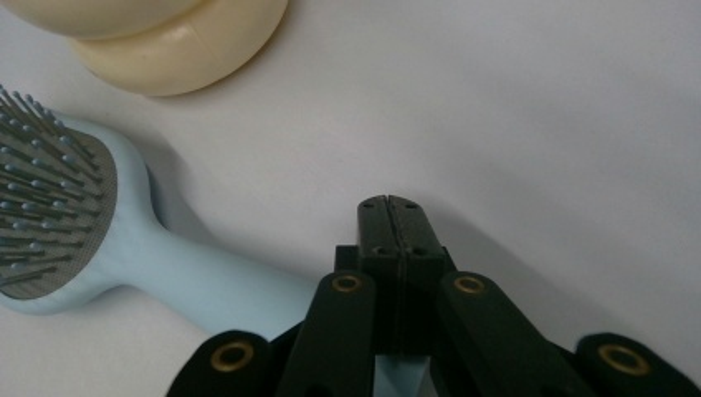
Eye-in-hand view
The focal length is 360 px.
Is the camera more than 7 in away from point x=63, y=23? -> no
Which one's further back, point x=533, y=308 or point x=85, y=210? Tell me briefly. -> Probably point x=85, y=210.
What depth does the camera see point x=624, y=186 at in inches? A rough figure will do. Tell me briefly. -> About 4 in from the camera.
